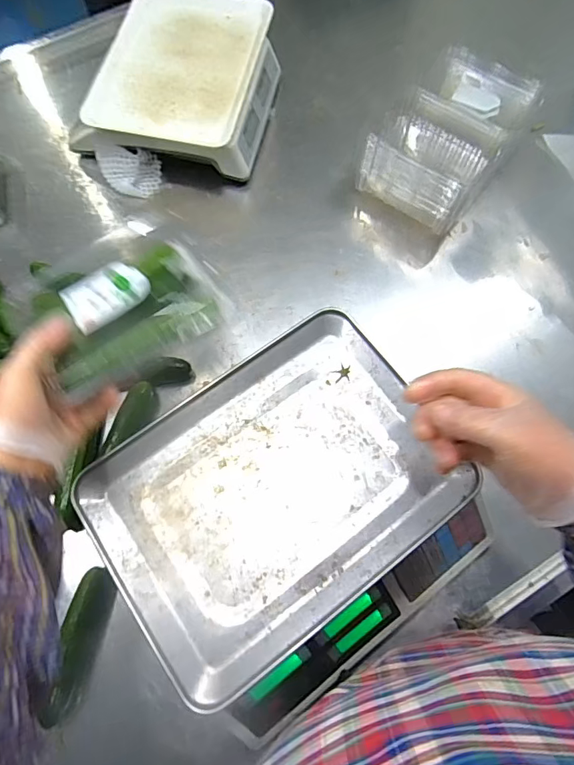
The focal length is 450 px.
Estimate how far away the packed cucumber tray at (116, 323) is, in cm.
38.5
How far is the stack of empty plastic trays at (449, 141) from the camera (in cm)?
65.1
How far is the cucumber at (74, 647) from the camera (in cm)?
48.0
